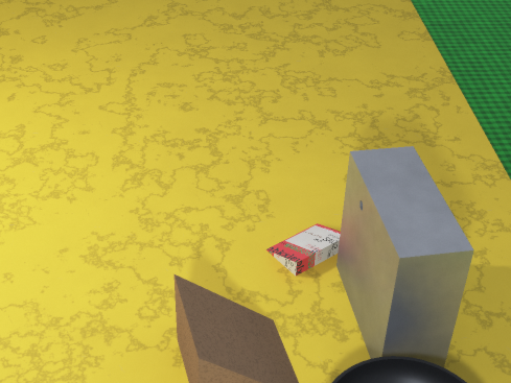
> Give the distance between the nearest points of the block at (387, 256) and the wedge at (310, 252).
approx. 13 mm
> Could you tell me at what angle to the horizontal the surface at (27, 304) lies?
approx. 0 degrees
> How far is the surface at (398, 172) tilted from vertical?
approx. 90 degrees
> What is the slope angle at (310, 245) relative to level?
approx. 21 degrees
